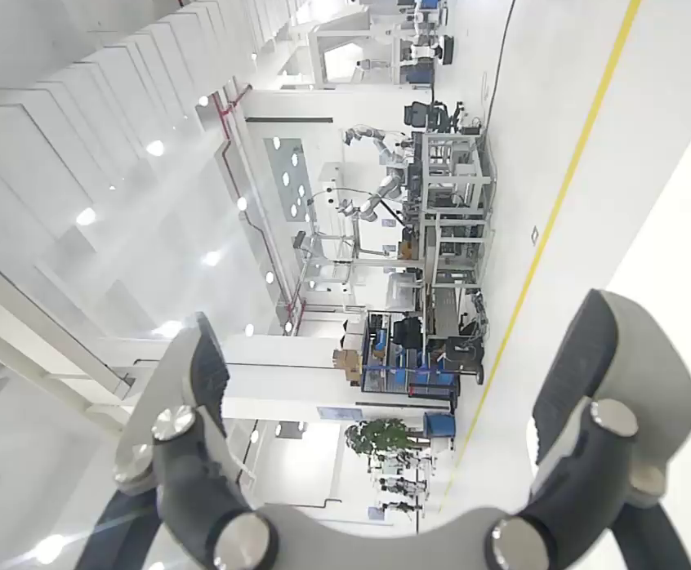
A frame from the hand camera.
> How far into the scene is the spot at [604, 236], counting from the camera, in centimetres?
170.1 cm or so.
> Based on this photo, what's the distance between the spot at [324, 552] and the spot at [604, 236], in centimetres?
About 211.9 cm, straight-line.
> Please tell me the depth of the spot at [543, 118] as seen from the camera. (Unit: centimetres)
248.4 cm or so.
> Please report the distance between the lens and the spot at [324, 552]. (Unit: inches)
About 2.6 in from the camera.
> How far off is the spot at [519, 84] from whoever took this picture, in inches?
I'd estimate 120.2 in.
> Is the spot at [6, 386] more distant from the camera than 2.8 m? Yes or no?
yes
